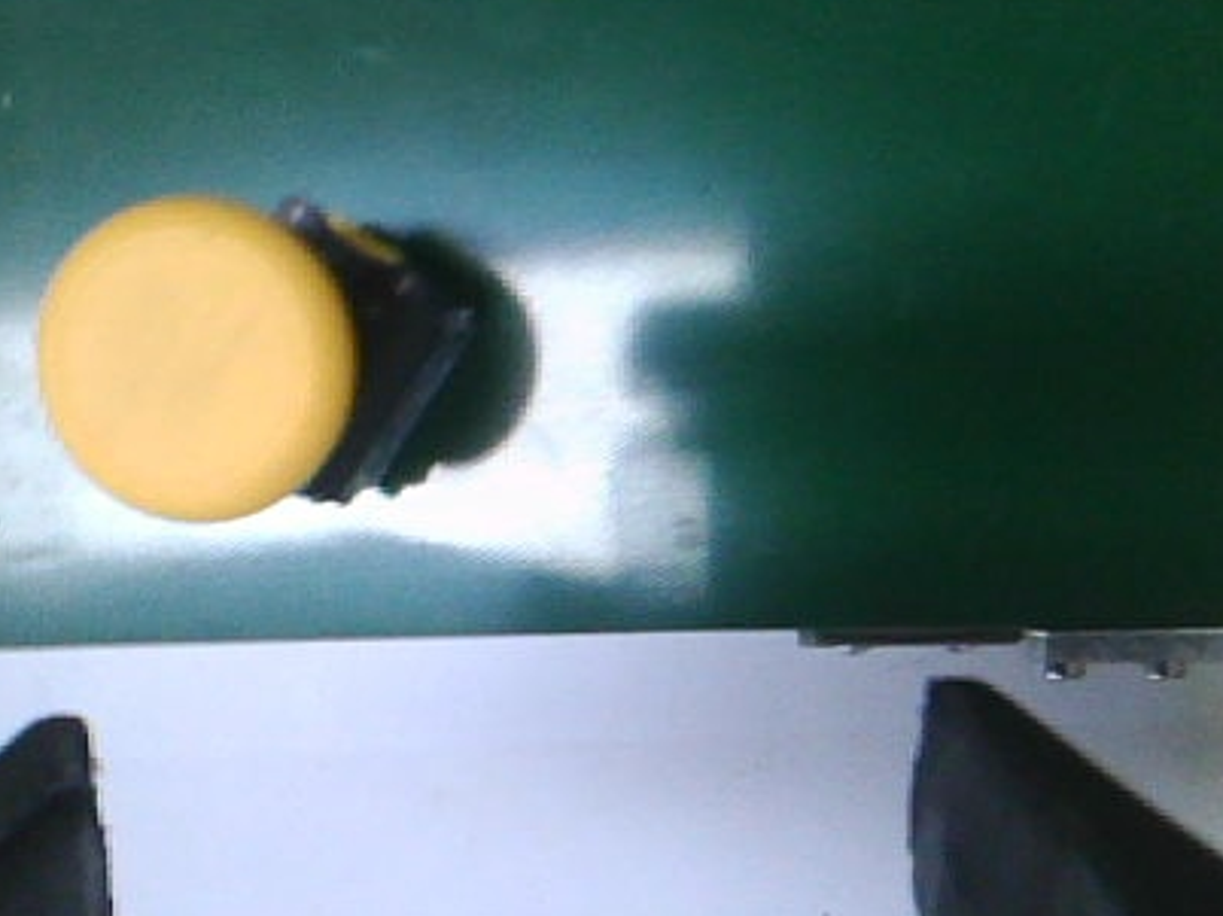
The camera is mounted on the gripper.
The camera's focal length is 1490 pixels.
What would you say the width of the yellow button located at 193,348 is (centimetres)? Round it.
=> Approximately 4 centimetres.
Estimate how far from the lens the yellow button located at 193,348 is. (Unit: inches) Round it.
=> Approximately 7 inches.
